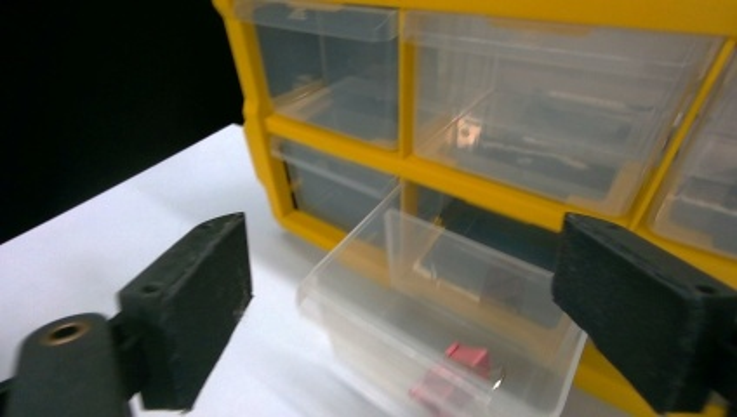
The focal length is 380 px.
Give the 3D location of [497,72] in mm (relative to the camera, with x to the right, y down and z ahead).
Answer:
(59, -62, 171)

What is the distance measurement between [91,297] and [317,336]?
0.663 feet

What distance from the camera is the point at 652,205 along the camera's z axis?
160 mm

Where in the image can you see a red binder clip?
(461, 358)

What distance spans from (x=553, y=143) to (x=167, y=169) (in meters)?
0.44

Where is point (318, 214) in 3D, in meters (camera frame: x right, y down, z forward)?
(-0.042, 0.005, 0.327)

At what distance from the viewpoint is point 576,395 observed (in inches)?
9.06

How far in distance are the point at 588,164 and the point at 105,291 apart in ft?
1.21

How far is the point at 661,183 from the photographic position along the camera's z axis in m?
0.15

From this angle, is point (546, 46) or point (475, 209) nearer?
point (546, 46)

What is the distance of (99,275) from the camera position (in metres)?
0.34

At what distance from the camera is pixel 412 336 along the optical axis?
269 millimetres

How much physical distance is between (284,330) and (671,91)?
261 millimetres

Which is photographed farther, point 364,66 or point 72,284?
point 72,284

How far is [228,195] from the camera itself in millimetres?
414

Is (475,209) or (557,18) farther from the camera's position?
(475,209)

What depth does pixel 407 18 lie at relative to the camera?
17.6 cm

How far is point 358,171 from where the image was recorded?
252 mm
